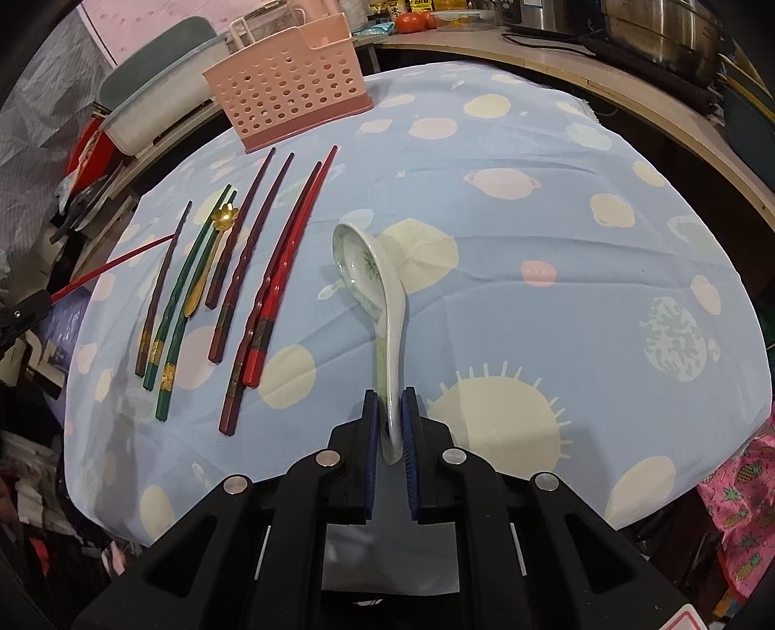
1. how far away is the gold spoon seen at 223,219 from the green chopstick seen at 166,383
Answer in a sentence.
As the crow flies, the green chopstick seen at 166,383 to the gold spoon seen at 223,219 is 15.3 centimeters.
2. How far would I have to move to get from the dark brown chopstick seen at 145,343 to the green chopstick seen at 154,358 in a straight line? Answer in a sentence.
The actual distance between the dark brown chopstick seen at 145,343 and the green chopstick seen at 154,358 is close to 2.9 centimeters.
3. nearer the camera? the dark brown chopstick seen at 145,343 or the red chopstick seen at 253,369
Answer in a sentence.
Measured from the camera, the closer of the dark brown chopstick seen at 145,343 and the red chopstick seen at 253,369 is the red chopstick.
